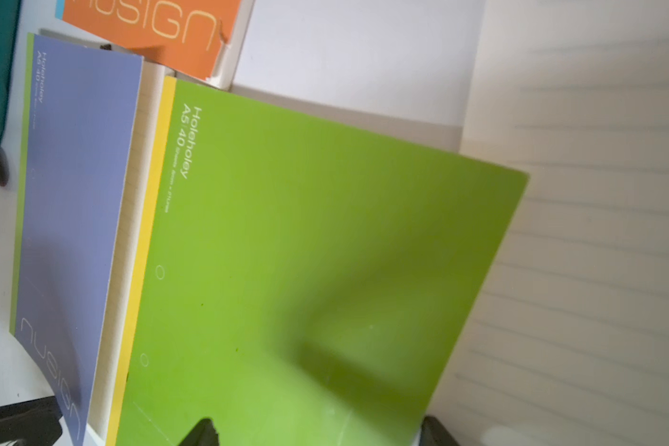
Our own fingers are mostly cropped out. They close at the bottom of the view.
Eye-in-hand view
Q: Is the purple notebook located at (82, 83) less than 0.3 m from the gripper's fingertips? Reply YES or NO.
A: YES.
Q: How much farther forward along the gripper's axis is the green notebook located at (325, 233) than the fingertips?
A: About 0.037 m.
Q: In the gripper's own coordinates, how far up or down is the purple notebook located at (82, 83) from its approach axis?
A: Up 0.090 m.
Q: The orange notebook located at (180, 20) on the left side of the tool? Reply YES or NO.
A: YES.
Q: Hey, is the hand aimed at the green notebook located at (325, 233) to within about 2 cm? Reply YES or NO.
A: NO.
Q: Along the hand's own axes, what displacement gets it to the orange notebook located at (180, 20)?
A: Left 0.054 m; up 0.112 m; forward 0.097 m.
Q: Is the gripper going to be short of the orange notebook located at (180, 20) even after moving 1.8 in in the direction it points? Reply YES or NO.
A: YES.
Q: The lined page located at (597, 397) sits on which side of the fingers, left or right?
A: Right.
